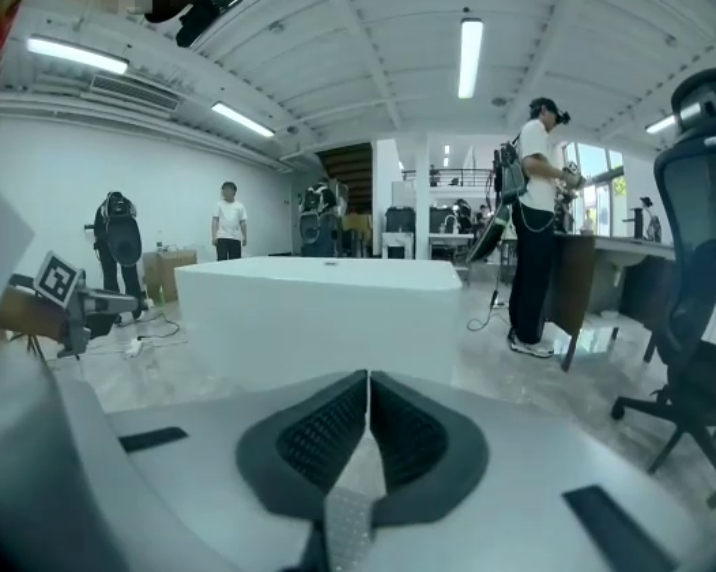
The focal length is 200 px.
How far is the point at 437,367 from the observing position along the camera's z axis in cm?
52.0

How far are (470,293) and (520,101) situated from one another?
2.922 meters

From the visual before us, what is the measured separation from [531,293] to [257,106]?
414.7 cm

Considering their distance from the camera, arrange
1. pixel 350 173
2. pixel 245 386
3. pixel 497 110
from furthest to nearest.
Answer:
pixel 350 173, pixel 497 110, pixel 245 386

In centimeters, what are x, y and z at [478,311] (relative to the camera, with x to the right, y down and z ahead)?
(125.0, 27.9, 194.5)

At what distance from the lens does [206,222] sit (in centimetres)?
336.4

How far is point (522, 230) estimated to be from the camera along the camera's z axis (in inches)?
38.80

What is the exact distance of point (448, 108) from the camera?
8.129ft

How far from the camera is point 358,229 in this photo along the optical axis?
3894 mm

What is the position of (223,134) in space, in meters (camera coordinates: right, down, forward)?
(-2.679, -2.890, 3.047)

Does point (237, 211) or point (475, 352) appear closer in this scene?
point (475, 352)

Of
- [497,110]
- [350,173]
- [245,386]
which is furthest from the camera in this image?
[350,173]

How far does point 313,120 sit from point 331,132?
1.679ft

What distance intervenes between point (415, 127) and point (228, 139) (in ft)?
12.181

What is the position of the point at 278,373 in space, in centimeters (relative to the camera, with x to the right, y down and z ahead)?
(-31.5, 34.8, 76.6)

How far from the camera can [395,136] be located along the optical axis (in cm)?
323.3

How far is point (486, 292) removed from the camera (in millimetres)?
2702

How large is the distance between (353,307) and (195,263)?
10.607 ft

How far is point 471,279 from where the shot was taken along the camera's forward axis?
11.113 feet

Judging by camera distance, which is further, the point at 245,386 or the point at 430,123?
the point at 430,123

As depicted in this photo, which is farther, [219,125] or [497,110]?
[219,125]

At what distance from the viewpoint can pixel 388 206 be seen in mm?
4473

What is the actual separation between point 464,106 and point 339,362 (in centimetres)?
397.8
